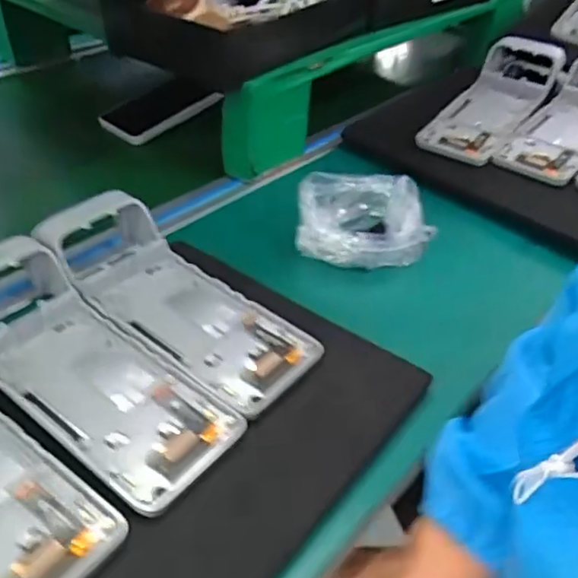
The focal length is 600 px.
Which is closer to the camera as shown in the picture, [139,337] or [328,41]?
[139,337]

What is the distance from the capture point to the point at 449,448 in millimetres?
363

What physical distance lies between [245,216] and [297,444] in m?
0.274

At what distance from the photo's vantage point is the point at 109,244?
522 mm

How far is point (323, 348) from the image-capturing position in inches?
16.31

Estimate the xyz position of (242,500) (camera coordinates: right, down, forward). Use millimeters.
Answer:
(-26, 117, 330)

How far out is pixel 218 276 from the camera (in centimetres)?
46.8

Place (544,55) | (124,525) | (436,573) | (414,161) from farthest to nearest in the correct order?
(544,55), (414,161), (436,573), (124,525)

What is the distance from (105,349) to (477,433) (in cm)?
24.5

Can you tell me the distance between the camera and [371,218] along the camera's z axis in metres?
0.579

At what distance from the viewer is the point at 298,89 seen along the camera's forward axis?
61.0 cm

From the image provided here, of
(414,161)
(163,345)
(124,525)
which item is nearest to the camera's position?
(124,525)

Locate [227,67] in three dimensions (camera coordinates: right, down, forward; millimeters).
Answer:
(-70, -252, 679)

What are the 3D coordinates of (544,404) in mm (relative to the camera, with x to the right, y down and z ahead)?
(120, 54, 280)

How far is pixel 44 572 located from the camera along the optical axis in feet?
0.944

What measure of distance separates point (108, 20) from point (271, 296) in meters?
0.343

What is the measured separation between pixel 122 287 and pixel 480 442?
274 millimetres

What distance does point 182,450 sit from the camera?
34.3 centimetres

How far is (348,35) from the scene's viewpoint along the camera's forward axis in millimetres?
696

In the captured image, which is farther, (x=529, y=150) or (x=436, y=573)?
(x=529, y=150)

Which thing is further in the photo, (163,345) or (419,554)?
(163,345)

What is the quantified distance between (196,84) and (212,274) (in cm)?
34.4

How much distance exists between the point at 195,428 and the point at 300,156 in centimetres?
39.1
